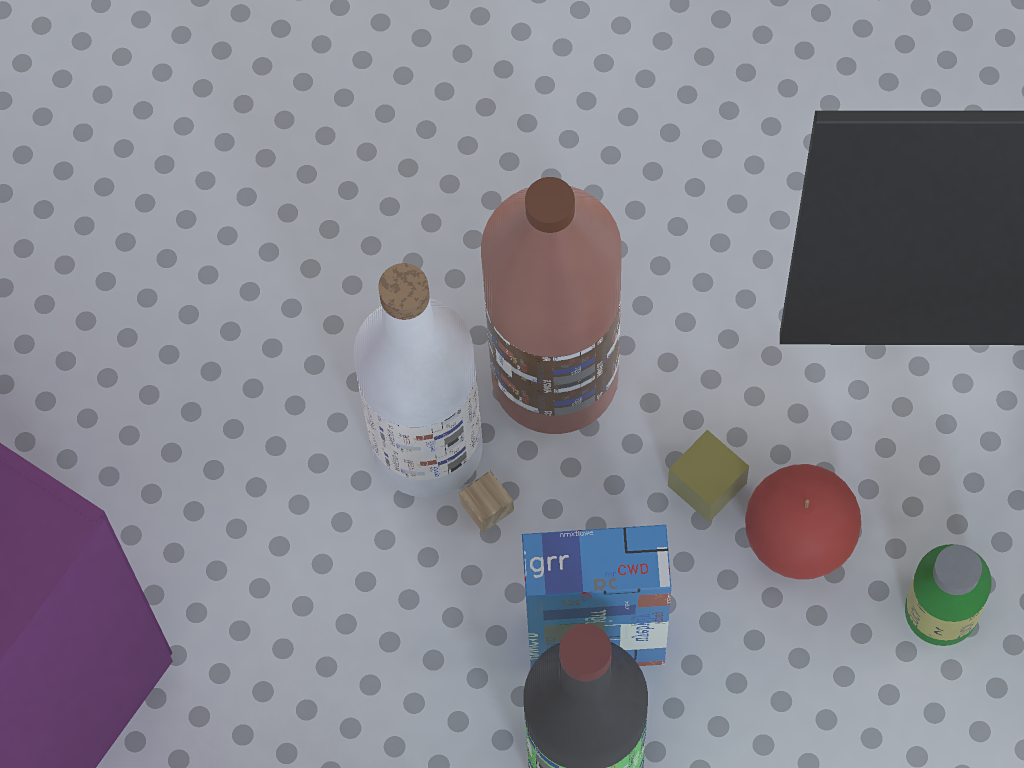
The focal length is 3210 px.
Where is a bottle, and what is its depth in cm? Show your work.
Location: (947, 594)
Edges: (912, 580), (982, 608)
Size in the image = √((982 − 912)² + (608 − 580)²) = 75 px
True size ≈ 4.9 cm
Distance from the camera = focal length × true size ÷ size in the image = 3210 × 4.9 ÷ 75 = 209.7 cm
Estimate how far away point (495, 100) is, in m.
2.29
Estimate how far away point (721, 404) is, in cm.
221.1
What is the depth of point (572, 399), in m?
2.14
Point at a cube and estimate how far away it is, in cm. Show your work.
Location: (486, 501)
Edges: (473, 483), (499, 519)
Size in the image = √((499 − 473)² + (519 − 483)²) = 44 px
True size ≈ 3.0 cm
Distance from the camera = focal length × true size ÷ size in the image = 3210 × 3.0 ÷ 44 = 218.9 cm
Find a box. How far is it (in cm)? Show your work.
Location: (600, 587)
Edges: (526, 603), (670, 594)
Size in the image = √((670 − 526)² + (603 − 594)²) = 144 px
True size ≈ 9.0 cm
Distance from the camera = focal length × true size ÷ size in the image = 3210 × 9.0 ÷ 144 = 200.6 cm
